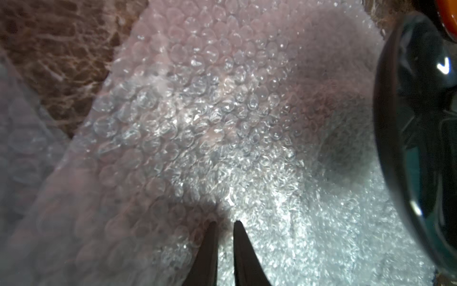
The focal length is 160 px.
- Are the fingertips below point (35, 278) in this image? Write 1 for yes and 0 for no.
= 0
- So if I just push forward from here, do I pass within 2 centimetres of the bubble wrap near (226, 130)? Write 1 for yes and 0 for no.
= 0
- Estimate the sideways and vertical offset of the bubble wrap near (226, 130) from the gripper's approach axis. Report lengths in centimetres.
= 0.1 right; 4.6 up
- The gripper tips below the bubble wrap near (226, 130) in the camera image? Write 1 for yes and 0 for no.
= 1
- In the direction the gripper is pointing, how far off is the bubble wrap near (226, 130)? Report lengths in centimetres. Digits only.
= 3.2
